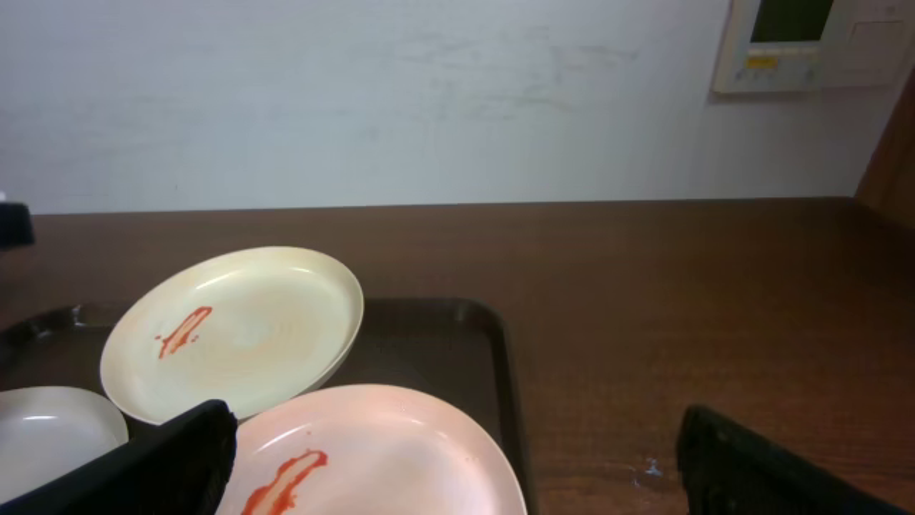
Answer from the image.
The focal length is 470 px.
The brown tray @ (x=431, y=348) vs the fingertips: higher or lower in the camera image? Higher
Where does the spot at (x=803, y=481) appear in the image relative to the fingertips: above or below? Below
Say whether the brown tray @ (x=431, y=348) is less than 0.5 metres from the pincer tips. Yes
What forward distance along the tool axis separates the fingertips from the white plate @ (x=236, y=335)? ~23.5 centimetres
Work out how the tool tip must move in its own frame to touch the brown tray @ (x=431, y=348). Left by 1.9 centimetres, then down by 15.0 centimetres, then forward by 23.5 centimetres
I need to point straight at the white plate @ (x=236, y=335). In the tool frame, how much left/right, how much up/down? Left by 17.4 centimetres, then down by 13.9 centimetres
